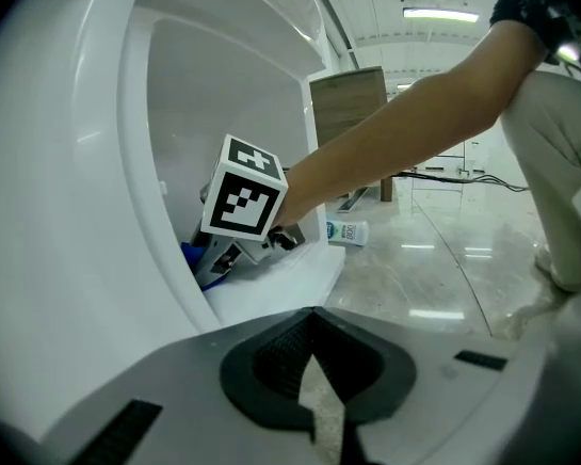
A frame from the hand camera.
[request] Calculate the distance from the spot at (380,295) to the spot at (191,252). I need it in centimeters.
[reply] 30.6
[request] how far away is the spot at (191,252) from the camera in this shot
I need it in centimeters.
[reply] 21.1
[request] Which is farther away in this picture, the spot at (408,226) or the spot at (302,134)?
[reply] spot at (408,226)
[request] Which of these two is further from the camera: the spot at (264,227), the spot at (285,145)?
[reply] spot at (285,145)
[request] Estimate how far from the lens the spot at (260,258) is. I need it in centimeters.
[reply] 18.9
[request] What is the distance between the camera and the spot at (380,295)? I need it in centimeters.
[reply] 24.3
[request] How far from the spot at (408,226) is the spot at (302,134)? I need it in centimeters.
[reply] 46.5
